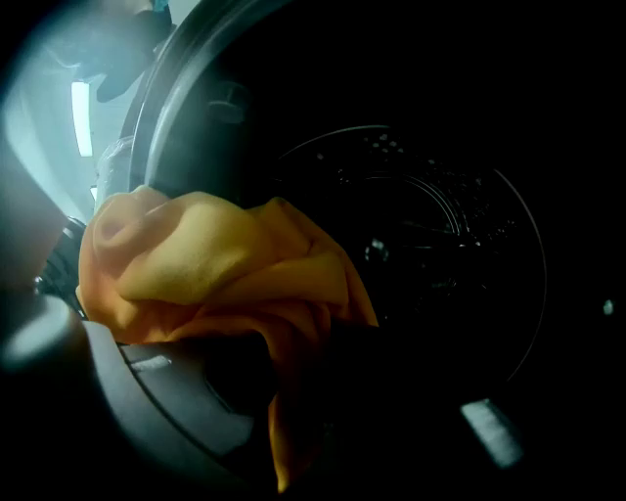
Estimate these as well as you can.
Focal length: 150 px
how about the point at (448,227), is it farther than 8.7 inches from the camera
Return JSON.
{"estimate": true}

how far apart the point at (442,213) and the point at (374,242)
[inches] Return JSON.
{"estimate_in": 8.3}

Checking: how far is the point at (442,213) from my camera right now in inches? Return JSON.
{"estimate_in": 12.4}

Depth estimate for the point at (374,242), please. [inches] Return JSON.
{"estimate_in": 17.2}

